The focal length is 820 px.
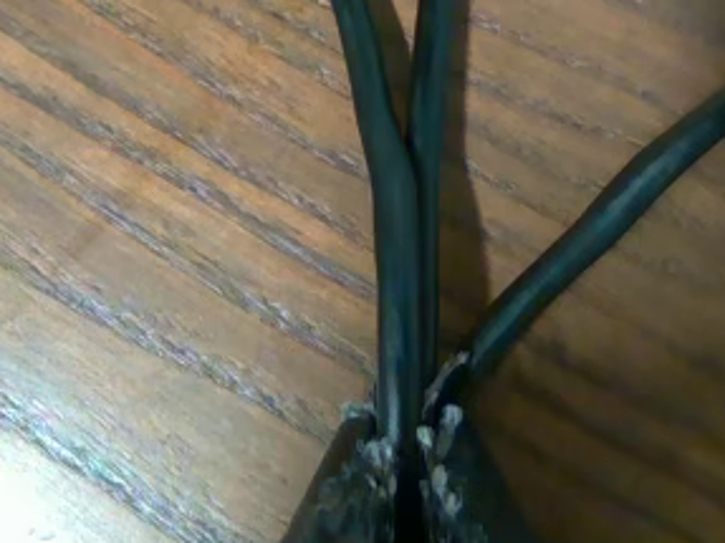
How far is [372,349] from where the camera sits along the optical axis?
0.105m

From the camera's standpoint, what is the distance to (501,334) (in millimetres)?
103

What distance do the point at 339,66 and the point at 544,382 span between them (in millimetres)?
49

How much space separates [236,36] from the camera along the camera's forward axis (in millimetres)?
108

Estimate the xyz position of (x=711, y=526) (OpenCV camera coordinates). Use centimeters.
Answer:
(4.3, 3.1, 10.3)

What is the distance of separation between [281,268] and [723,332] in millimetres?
57

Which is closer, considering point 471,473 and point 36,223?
point 471,473

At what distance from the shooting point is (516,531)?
0.072m

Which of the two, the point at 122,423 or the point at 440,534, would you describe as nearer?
the point at 440,534

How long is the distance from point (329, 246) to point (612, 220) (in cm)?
3.7

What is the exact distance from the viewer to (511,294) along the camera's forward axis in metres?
0.104

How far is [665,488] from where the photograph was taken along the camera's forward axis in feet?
0.338

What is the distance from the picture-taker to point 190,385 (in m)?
0.104

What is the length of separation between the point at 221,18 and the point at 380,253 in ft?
0.125

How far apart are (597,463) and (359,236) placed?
4.1 cm

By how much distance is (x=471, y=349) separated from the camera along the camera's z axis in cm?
10.3

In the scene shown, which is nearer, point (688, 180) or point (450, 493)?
point (450, 493)

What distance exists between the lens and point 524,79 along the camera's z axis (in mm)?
107

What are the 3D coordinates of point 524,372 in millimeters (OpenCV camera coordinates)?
(20, 13, 104)

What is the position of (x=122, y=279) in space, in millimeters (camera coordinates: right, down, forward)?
(-30, 1, 106)

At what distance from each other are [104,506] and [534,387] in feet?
0.179
